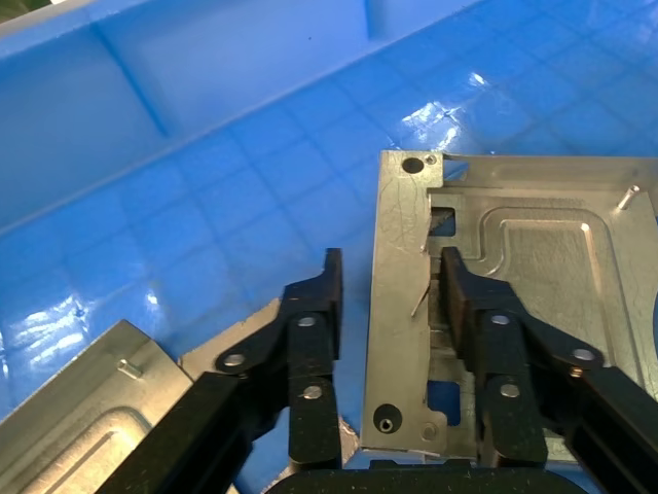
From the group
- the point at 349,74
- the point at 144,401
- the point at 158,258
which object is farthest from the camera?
the point at 349,74

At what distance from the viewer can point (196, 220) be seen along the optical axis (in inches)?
10.41

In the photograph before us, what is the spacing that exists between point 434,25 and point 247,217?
0.673 ft

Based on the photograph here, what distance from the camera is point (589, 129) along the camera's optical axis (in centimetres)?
25.4

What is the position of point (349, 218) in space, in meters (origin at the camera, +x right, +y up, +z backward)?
(0.011, 0.015, -0.247)

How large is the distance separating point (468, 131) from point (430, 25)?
112mm

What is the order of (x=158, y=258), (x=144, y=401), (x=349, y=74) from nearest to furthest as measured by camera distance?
1. (x=144, y=401)
2. (x=158, y=258)
3. (x=349, y=74)

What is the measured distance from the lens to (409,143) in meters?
0.270

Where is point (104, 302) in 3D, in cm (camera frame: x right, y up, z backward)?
(-11.9, -2.9, -24.5)

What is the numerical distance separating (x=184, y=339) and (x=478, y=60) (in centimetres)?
25.7

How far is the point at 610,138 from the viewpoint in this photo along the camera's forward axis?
0.248 m

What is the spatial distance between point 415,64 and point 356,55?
43mm

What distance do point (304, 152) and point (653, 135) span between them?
0.205m

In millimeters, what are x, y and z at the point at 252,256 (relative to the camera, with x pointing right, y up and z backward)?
(-41, -5, -244)

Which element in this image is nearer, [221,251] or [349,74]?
[221,251]

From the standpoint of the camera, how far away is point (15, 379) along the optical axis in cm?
22.9

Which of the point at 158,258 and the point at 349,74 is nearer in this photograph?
the point at 158,258

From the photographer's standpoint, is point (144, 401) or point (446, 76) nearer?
point (144, 401)

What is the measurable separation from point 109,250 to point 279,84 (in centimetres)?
15.0

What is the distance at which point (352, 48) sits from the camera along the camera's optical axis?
0.312m

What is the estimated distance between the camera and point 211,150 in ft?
0.966

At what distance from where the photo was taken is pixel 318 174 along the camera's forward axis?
0.268 metres

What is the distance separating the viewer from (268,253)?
243 mm
